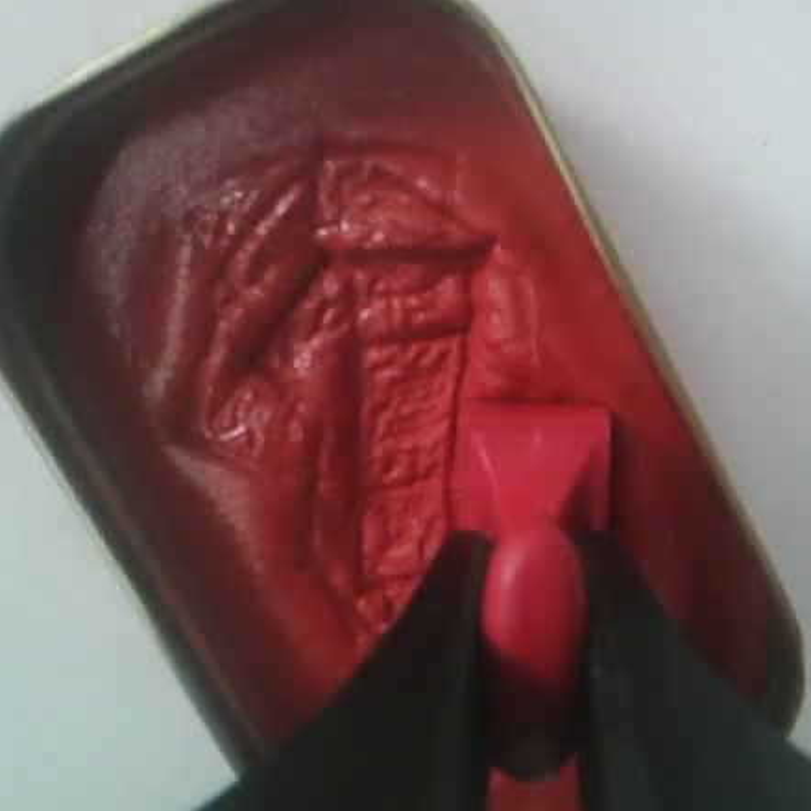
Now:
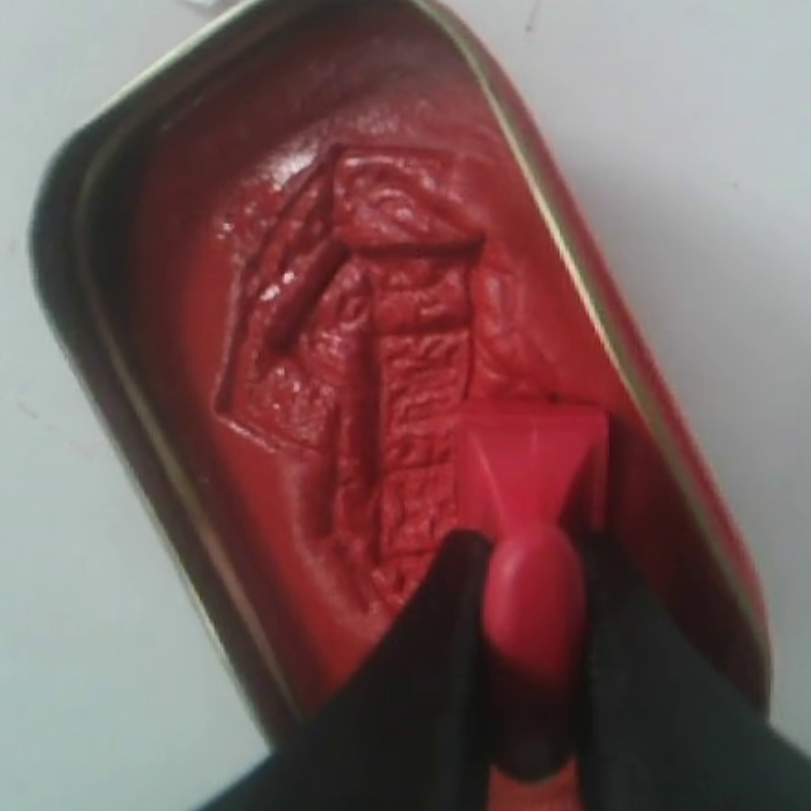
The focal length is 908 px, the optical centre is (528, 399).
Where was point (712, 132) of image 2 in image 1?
[739, 74]
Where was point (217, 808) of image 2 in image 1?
on the gripper
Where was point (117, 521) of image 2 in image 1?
[69, 510]
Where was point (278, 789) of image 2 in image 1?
on the gripper
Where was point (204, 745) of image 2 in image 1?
[169, 754]
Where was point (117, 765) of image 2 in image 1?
[74, 775]
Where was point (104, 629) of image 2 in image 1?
[57, 628]
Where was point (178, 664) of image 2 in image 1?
[140, 666]
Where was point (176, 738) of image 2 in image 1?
[139, 746]
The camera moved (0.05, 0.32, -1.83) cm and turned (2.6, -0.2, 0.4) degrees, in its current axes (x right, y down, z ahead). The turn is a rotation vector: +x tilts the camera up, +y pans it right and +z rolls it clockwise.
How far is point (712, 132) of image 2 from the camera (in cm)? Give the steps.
In image 1: (739, 74)
Lens distortion: small
Corrected for the turn = (739, 74) rotated by (-2.6, 0.2, -0.4) degrees = (737, 118)
Parallax in x = 737 - 712 = 25 px
Pixels from centre = 737 - 528 = 209 px
Depth = (focal length * move right - pixels from centre * move ahead) / parallax = (908 * 0.05 - 209 * (-1.83)) / 25 = (45.4 - (-382.47)) / 25 = 427.87 / 25 = 17.1 cm
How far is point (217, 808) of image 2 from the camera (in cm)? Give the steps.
In image 1: it moves with the camera, so can't triangulate
Depth by eye ≈ 7.0 cm
